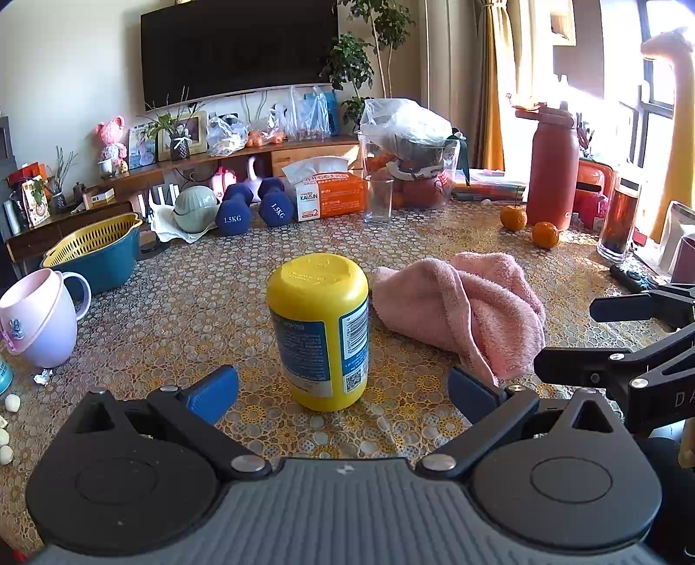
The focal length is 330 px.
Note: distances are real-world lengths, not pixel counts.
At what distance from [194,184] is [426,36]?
65.28 inches

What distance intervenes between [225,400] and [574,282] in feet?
1.515

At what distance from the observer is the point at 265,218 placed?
21.64 inches

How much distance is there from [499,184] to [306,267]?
0.641 m

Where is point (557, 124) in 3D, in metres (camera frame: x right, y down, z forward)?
(0.387, -0.301, 0.439)

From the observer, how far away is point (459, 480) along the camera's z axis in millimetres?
56

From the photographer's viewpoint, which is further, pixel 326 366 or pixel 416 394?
pixel 416 394

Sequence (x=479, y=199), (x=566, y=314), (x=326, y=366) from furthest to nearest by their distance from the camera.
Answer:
(x=479, y=199) → (x=566, y=314) → (x=326, y=366)

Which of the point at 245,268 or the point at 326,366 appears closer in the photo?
the point at 326,366

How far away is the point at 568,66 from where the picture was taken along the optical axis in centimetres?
146.7

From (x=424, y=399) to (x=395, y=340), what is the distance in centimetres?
7.6

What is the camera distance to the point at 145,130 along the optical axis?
5.128 ft

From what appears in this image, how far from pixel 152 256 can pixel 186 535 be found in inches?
21.87

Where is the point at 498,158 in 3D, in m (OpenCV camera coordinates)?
(0.806, -0.684, 1.458)

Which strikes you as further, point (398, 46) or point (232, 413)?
point (398, 46)

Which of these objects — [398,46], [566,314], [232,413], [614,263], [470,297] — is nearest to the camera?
[232,413]

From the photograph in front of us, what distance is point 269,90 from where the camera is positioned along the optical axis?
1.641 m

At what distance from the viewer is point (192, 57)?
136.6 cm

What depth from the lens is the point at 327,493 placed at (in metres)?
0.052

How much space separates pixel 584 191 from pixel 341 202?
1.816ft

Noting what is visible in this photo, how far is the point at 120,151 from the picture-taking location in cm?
153.8

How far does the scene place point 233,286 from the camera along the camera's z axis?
0.399 meters

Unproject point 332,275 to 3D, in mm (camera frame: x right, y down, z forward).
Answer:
(-7, -8, 190)
